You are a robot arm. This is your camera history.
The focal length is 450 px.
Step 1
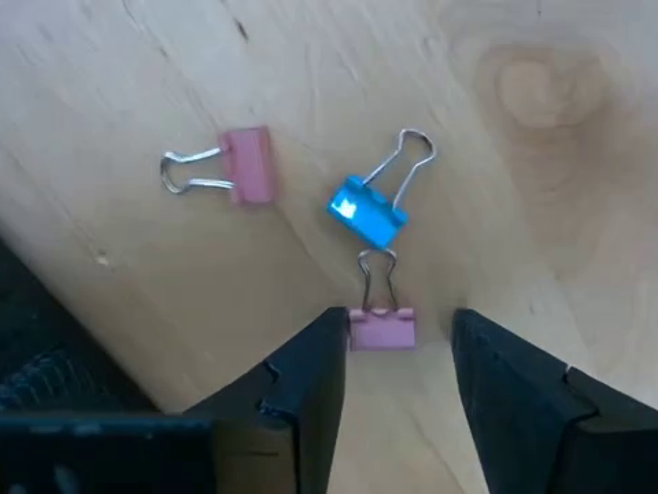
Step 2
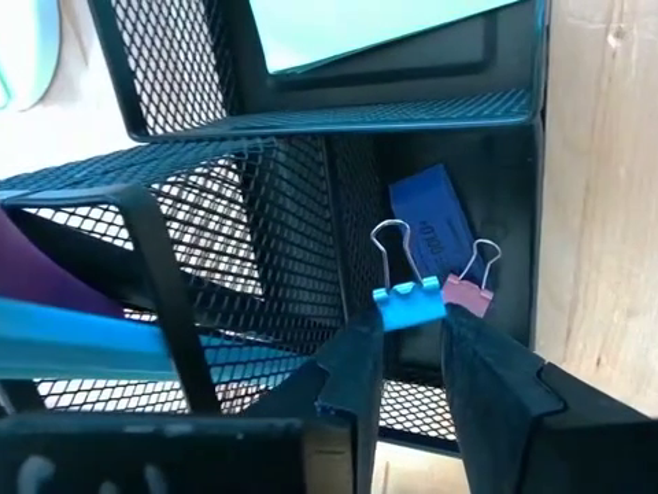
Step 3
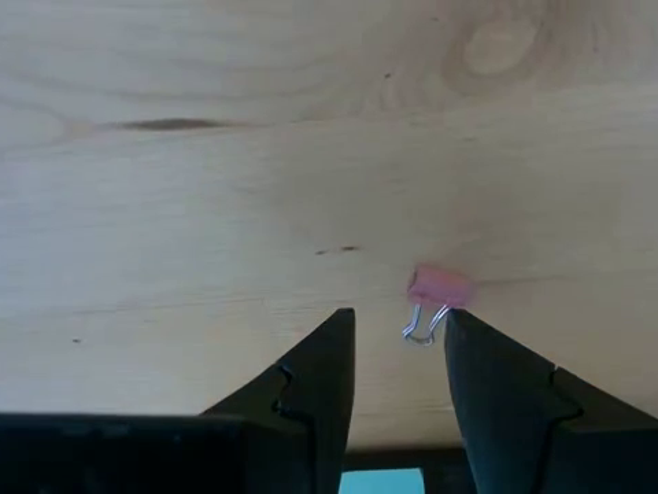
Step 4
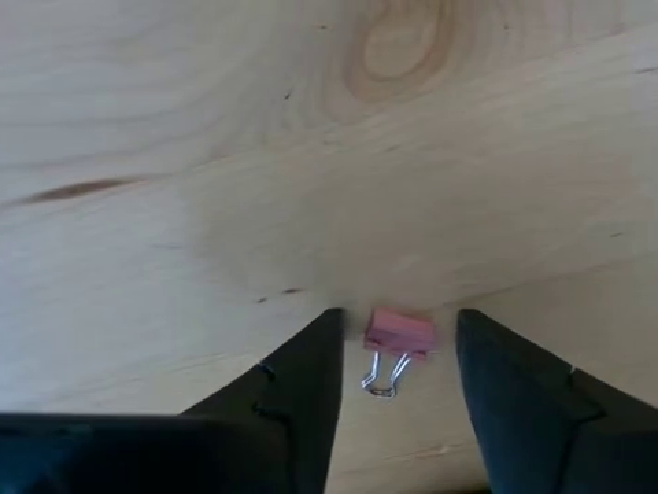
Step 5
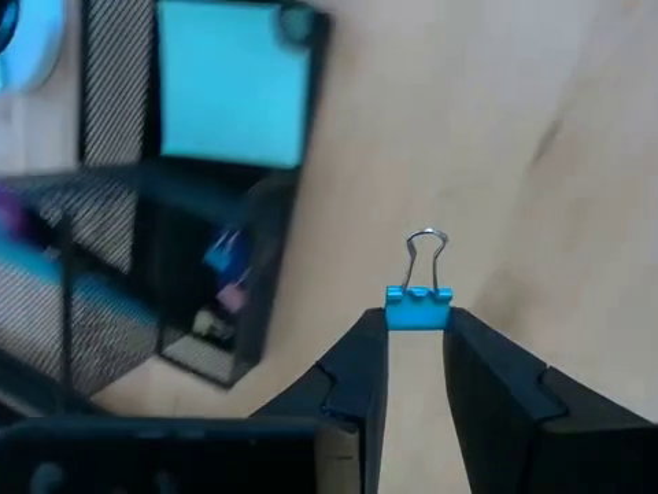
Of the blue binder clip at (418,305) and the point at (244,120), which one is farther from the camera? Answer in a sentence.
It would be the point at (244,120).

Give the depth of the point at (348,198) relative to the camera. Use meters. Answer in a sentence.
The depth is 0.240 metres.

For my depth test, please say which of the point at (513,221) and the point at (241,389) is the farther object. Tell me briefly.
The point at (241,389), I'd say.

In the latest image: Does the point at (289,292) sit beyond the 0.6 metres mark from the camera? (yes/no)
no

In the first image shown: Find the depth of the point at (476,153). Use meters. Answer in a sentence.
That's 0.087 metres.

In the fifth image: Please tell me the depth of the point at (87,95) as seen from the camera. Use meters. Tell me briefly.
0.285 metres from the camera.

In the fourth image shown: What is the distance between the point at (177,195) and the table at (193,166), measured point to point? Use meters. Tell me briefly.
About 0.008 metres apart.

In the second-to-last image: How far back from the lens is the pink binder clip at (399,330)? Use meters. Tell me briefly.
Depth: 0.102 metres.

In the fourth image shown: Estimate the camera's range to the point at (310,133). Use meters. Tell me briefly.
Approximately 0.089 metres.

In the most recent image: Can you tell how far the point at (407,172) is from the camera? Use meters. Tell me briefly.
0.225 metres, roughly.

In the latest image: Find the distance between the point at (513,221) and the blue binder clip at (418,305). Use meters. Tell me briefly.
Around 0.132 metres, point to point.

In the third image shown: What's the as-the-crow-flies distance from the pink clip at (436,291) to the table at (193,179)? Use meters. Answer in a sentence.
I'd say 0.070 metres.

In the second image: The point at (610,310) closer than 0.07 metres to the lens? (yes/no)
no

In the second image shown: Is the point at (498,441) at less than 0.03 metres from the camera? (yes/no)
no

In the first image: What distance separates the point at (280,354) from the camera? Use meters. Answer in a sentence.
The point at (280,354) sits about 0.078 metres away.

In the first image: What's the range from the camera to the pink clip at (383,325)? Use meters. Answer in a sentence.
Its depth is about 0.100 metres.

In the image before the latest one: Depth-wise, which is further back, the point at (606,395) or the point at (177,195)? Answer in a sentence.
The point at (177,195) is more distant.

